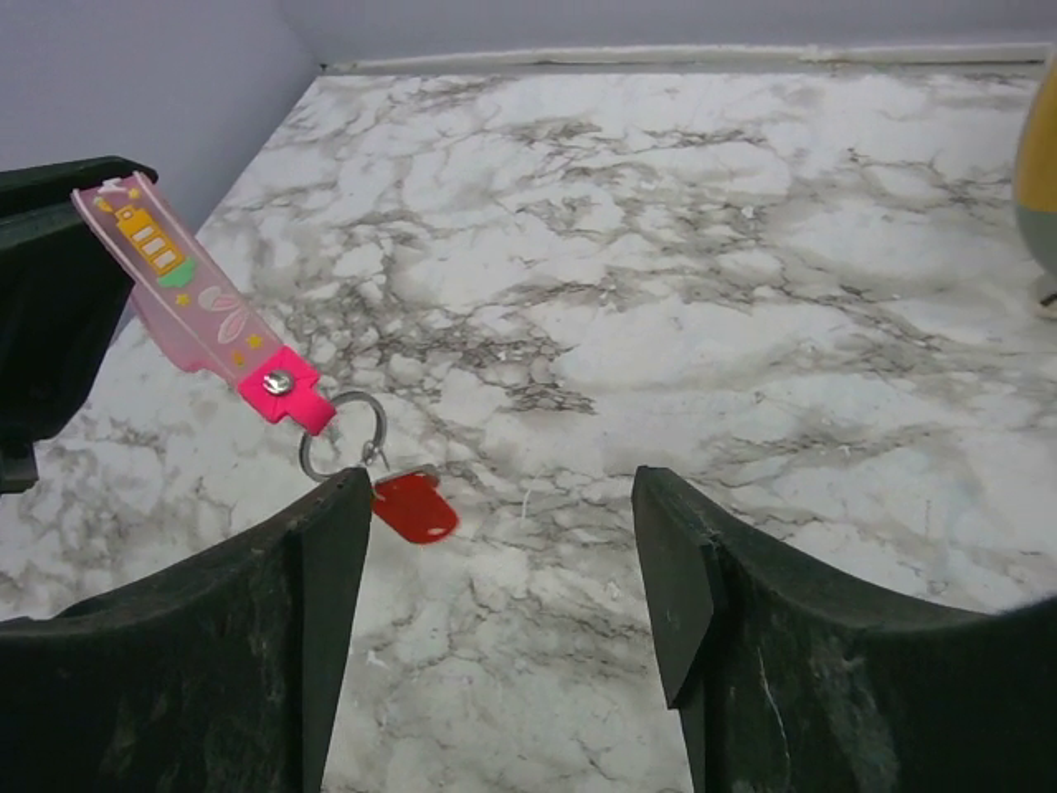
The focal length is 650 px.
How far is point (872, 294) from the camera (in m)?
0.399
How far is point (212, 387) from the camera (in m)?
0.589
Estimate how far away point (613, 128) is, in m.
0.559
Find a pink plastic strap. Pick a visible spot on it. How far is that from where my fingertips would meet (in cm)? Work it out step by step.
Where the fingertips would meet: at (501, 479), depth ~ 14.9 cm
Pink plastic strap: at (192, 309), depth ~ 16.9 cm
Ahead = object depth - fingertip depth = 16.9 - 14.9 = 2.0 cm
Right of the fingertips ~ -8.2 cm
Down from the fingertips ~ -4.2 cm
Straight-line distance = sqrt(ahead**2 + right**2 + down**2) = sqrt(2.0**2 + (-8.2)**2 + (-4.2)**2) = 9.4 cm
